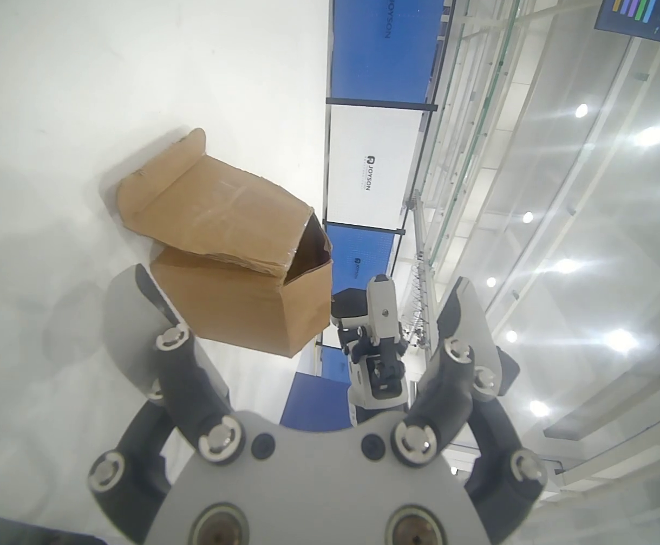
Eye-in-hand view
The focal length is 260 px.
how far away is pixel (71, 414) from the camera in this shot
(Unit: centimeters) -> 11cm
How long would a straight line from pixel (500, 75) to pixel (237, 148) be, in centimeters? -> 637cm
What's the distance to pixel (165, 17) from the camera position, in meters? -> 0.12m
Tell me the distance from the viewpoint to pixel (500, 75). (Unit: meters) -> 4.49m
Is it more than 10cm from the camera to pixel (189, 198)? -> yes
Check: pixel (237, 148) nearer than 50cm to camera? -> yes
